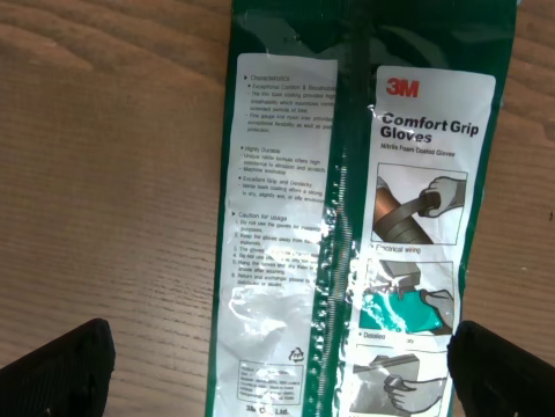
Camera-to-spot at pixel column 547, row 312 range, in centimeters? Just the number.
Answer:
20.9
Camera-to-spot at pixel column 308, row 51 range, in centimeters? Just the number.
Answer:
18.2
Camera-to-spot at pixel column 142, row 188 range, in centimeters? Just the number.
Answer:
20.4
